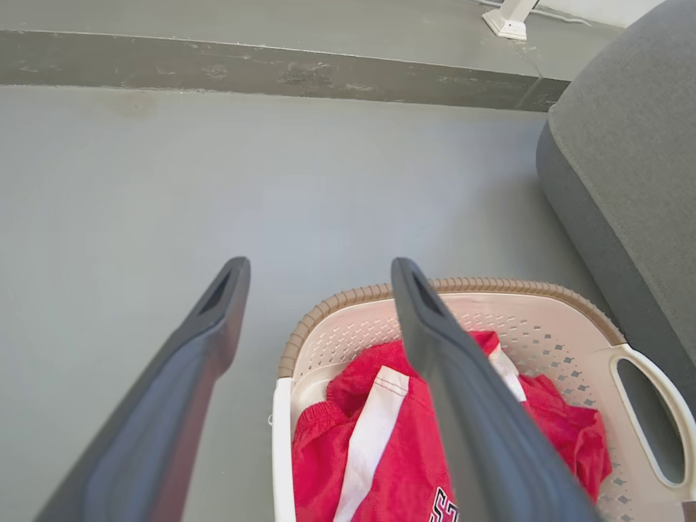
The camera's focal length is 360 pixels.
In this image, the depth of pixel column 176, row 278 is roughly 0.325 m.
Pixel column 496, row 324 sits 0.309 m from the camera.
From the lens, pixel column 641, row 120 is about 0.403 m away.
The range from the camera to pixel column 676, row 175 is 0.378 m.
The estimated distance from pixel column 605, row 196 to pixel column 146, row 325 is 0.508 m.
